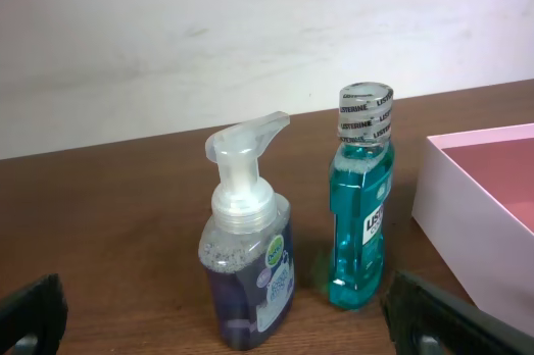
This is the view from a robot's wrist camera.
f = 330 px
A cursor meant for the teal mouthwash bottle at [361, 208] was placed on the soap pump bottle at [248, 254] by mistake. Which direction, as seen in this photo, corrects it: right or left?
right
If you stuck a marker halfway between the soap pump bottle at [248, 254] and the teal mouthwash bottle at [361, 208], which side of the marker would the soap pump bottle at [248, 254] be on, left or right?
left
